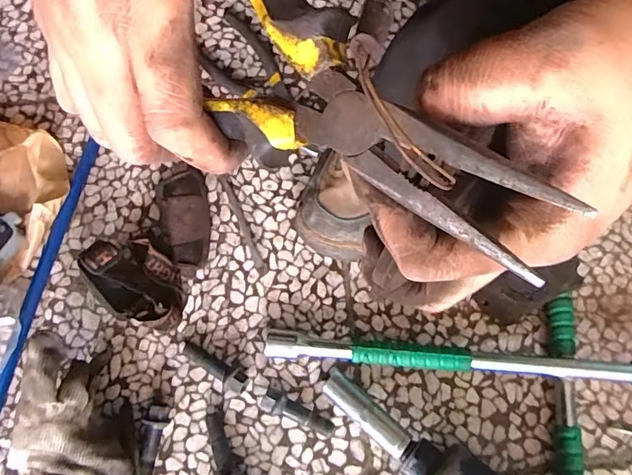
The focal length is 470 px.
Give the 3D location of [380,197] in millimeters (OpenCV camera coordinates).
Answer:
(21, -13, 151)

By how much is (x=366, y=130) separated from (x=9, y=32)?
54.5 centimetres

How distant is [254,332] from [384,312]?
0.386 ft

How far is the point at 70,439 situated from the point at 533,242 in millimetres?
333

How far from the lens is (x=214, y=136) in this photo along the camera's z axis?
163mm

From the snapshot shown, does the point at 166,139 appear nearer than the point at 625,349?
Yes

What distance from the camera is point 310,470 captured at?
39.0 cm

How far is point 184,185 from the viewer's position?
1.482 feet

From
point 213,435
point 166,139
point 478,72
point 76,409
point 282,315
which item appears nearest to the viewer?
point 478,72

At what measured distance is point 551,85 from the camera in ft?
0.43

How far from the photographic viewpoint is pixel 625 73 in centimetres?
12.7

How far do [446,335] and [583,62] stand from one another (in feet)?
1.07

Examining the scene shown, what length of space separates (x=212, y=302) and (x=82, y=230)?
14.7 cm

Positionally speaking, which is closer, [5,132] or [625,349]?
[625,349]

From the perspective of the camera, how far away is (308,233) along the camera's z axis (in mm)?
409

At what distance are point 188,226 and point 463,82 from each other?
1.122 feet

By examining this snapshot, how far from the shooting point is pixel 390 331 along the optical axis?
0.42 m

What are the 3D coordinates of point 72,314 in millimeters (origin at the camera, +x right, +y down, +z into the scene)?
(-222, 70, 430)

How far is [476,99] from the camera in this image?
0.455 feet

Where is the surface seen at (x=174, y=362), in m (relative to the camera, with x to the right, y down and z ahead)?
(-0.125, 0.110, 0.417)

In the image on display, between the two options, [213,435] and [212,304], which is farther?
[212,304]

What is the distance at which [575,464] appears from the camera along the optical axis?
0.37m

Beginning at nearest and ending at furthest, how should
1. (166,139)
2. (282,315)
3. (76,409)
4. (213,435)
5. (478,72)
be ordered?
(478,72) → (166,139) → (76,409) → (213,435) → (282,315)
